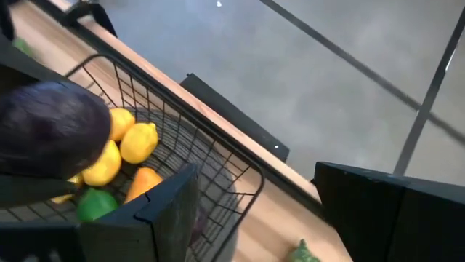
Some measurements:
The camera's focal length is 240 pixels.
Prompt: What's the physical length of the yellow toy lemon at (x=139, y=141)?
a) 7 centimeters b) 13 centimeters
Response: a)

Prompt: how wide would u say the yellow toy lemon at (x=139, y=141) is
a) 5 centimeters b) 3 centimeters
Response: a)

